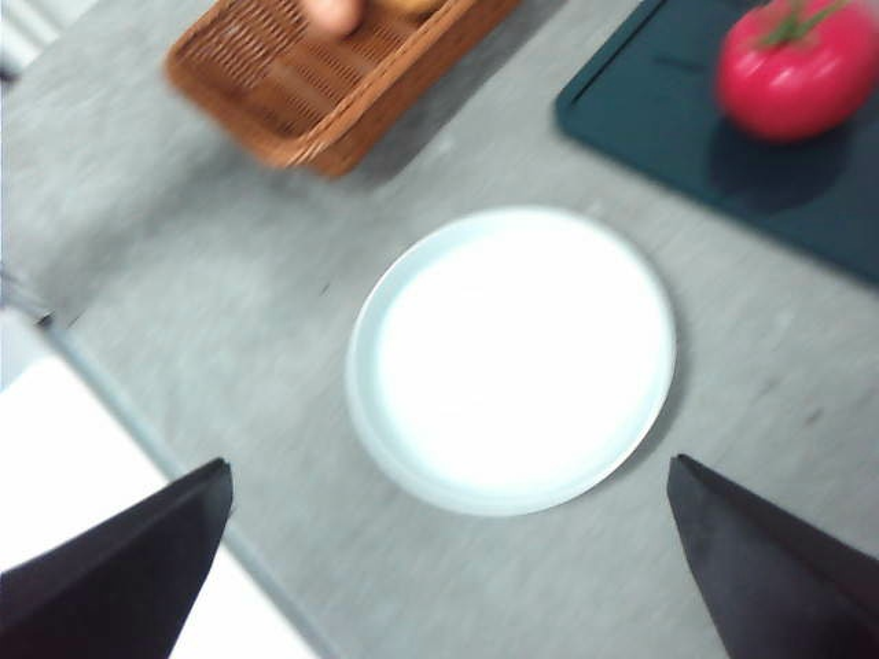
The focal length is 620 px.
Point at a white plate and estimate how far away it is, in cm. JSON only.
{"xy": [511, 353], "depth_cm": 36.3}
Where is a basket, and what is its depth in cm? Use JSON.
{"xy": [304, 99], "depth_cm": 49.8}
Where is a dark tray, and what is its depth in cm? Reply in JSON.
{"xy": [639, 103], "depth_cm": 40.9}
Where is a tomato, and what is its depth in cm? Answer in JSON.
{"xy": [798, 67], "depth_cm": 32.0}
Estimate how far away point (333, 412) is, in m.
0.385
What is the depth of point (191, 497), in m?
0.106
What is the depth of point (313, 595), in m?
0.343
